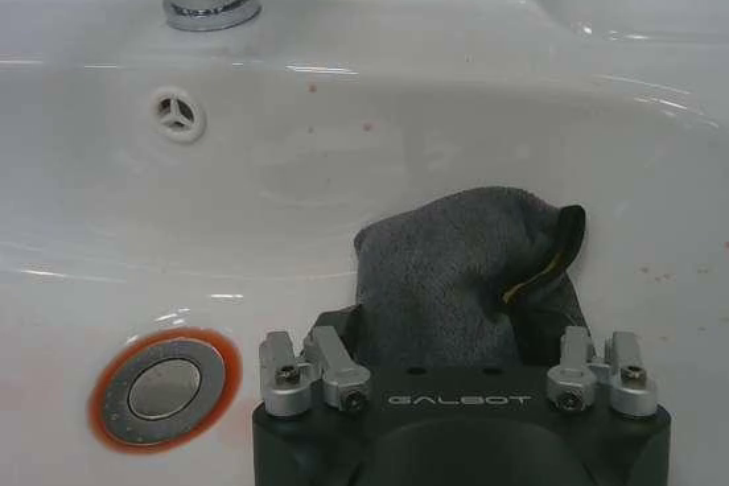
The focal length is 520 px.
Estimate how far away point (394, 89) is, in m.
0.241
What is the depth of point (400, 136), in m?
0.249
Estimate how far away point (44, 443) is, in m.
0.240
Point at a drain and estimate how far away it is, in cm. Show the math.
Position in the image: (180, 119)
Edges: (154, 92), (199, 137)
Size in pixels = sqrt((199 - 154)^2 + (137 - 92)^2) = 64 px
True size: about 3.0 cm
Depth = focal length * true size / size in pixels = 520 * 3.0 / 64 = 24.4 cm
